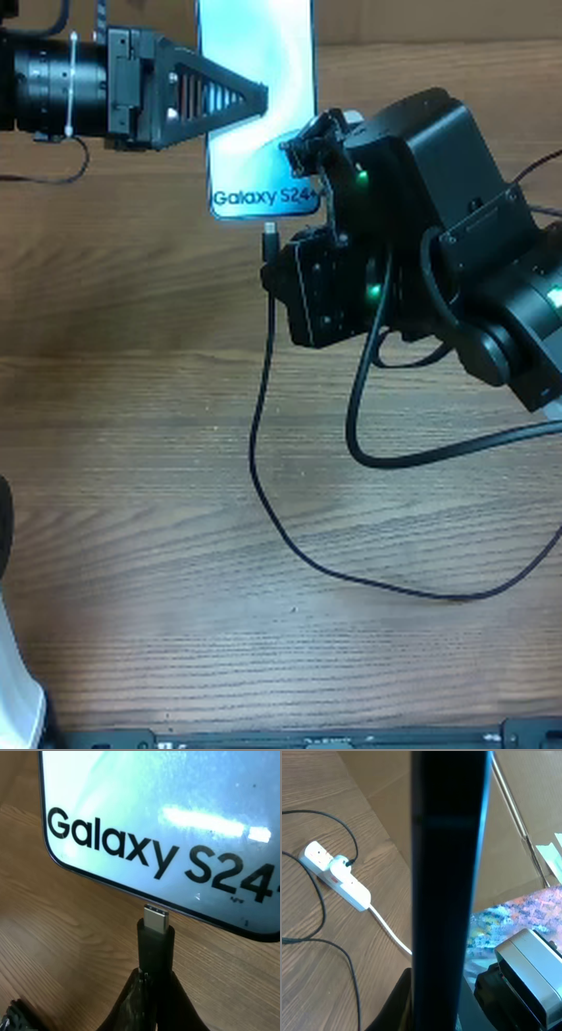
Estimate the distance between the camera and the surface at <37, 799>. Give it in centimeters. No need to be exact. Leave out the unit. 69
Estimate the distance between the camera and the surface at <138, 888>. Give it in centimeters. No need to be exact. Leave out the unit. 7
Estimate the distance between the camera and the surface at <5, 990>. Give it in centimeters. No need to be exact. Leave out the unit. 58
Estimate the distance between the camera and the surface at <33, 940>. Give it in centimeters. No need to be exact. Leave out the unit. 57
